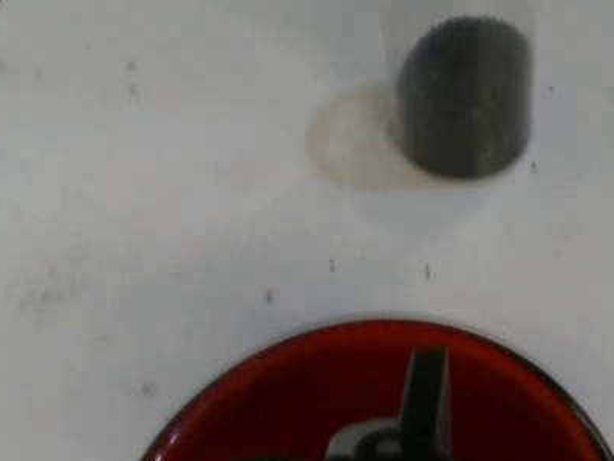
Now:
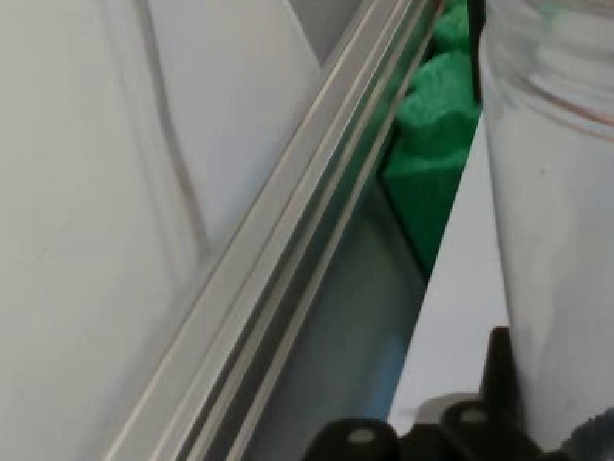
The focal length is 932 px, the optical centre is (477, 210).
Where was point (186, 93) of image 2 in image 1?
out of view
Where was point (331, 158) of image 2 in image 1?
out of view
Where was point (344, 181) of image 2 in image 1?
out of view
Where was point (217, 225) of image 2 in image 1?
out of view
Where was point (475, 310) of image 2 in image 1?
out of view
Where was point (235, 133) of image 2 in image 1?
out of view
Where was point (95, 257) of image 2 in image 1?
out of view
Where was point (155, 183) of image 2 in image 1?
out of view
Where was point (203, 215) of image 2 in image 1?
out of view
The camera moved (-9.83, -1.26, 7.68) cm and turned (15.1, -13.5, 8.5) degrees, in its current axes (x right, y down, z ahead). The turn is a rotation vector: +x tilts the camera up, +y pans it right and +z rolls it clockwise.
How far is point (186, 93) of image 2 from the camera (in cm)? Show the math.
Same point in image 1: out of view, so can't triangulate
Depth ≈ 67.4 cm
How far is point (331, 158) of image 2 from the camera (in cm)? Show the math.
Same point in image 1: out of view, so can't triangulate
Depth ≈ 70.9 cm
